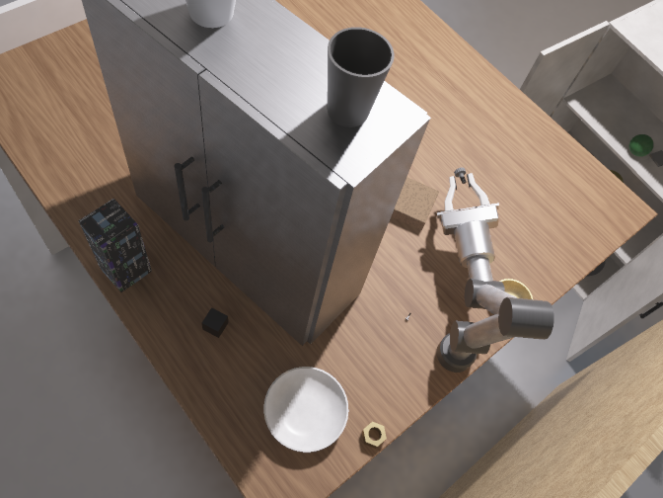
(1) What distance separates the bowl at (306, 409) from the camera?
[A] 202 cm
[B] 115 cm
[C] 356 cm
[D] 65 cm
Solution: [B] 115 cm
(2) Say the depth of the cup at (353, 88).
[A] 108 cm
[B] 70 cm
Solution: [B] 70 cm
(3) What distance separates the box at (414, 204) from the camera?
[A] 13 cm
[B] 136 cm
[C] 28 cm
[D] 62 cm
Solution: [B] 136 cm
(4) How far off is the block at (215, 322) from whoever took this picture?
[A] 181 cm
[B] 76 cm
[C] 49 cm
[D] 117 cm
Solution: [D] 117 cm
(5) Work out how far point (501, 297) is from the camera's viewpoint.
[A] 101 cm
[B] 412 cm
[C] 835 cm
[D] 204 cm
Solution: [A] 101 cm
